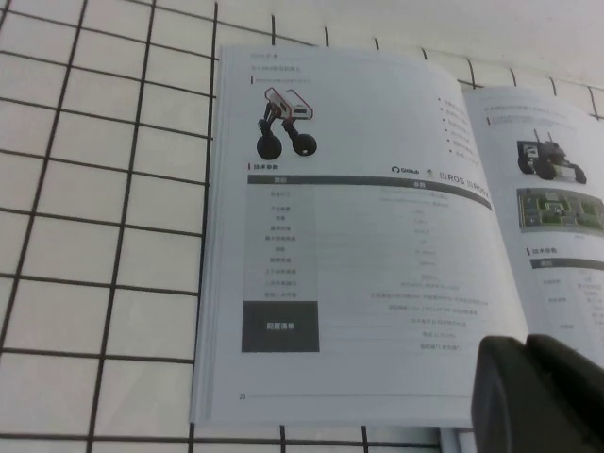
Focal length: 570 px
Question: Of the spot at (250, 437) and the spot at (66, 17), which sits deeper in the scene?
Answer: The spot at (66, 17) sits farther back.

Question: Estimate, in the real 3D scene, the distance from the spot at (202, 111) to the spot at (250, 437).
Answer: The distance is about 238mm.

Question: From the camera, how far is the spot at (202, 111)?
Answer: The camera is 428mm from the spot at (202, 111).

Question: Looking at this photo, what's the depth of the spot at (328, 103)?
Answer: Around 445mm.

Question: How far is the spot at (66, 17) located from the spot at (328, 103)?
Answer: About 209mm apart.

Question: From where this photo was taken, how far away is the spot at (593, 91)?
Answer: 577mm from the camera.

